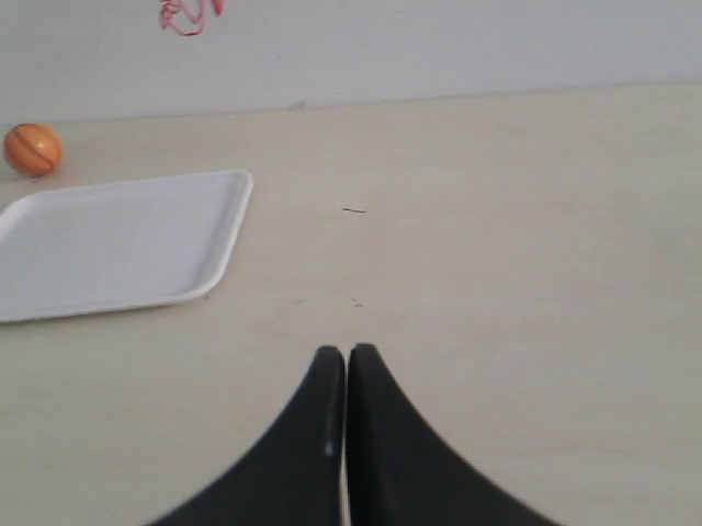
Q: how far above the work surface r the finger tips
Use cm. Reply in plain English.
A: I'd estimate 16.7 cm.
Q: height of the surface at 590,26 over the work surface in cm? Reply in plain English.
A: Its height is 6.6 cm.
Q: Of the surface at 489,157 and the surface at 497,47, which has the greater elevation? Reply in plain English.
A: The surface at 497,47 is higher.
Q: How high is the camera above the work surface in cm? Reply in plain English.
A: It's 26.4 cm up.
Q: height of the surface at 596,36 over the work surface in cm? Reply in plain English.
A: It's 5.4 cm up.
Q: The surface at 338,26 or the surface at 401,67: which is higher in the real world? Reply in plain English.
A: It's the surface at 338,26.
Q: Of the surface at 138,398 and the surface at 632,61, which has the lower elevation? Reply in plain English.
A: The surface at 138,398 is lower.
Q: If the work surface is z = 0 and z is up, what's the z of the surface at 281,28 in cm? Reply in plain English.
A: Its height is 9.7 cm.
